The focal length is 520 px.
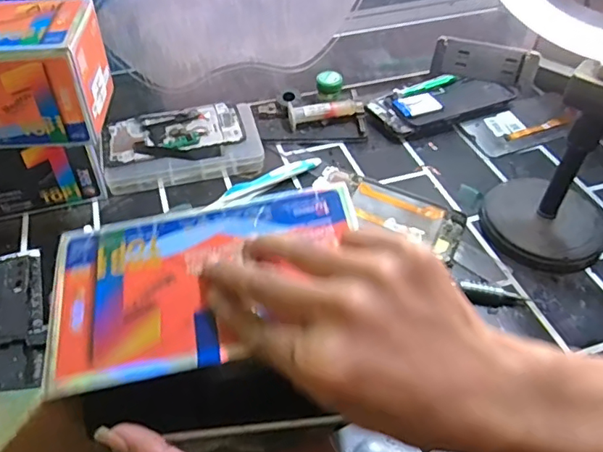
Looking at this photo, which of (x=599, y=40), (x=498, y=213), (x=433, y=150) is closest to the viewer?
(x=599, y=40)

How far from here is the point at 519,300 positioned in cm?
46.6

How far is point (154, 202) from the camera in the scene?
538 mm

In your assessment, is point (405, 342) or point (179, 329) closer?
point (405, 342)

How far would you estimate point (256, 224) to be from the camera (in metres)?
0.30

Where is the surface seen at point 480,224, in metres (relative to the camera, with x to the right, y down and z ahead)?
(0.171, -0.004, 0.524)

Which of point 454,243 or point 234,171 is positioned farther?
point 234,171

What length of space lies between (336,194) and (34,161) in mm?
324

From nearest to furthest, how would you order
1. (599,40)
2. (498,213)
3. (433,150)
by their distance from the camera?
1. (599,40)
2. (498,213)
3. (433,150)

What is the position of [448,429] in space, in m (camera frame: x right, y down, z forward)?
(0.057, 0.079, 0.223)

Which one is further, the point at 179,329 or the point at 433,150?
the point at 433,150

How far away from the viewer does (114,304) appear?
284mm

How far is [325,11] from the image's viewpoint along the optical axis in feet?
1.90

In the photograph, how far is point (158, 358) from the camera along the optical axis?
0.27 meters

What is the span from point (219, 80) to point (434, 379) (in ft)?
1.54

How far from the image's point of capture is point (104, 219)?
1.699ft

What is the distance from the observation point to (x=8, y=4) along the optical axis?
42.4 cm

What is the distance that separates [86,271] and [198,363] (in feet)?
0.29

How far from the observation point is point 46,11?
0.42m

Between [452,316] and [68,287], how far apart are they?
0.20m

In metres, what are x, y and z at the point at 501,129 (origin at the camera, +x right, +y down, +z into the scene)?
(0.228, -0.115, 0.618)

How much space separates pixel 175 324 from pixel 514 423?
161 millimetres

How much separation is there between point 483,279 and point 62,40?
0.41 metres
